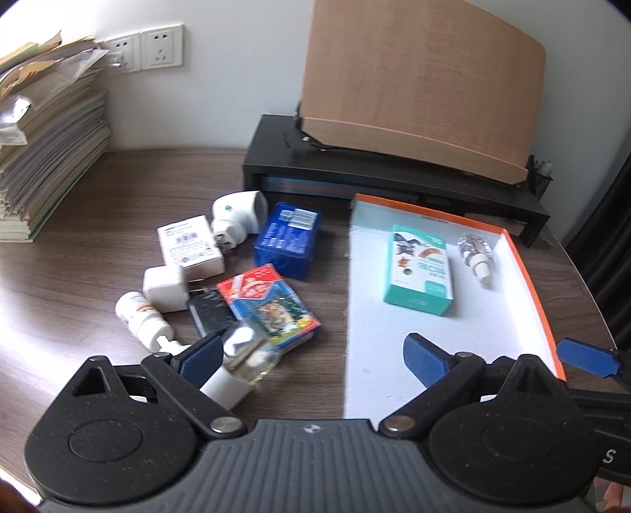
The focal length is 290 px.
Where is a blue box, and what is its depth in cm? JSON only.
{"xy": [288, 241], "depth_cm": 31.0}
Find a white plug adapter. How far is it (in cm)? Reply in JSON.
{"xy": [237, 215], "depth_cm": 31.2}
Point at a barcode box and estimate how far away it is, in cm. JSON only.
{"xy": [189, 245], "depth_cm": 29.7}
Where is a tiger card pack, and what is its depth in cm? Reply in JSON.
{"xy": [272, 306], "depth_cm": 27.0}
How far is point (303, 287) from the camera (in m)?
0.313
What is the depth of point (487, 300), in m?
0.331
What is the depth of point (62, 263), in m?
0.281
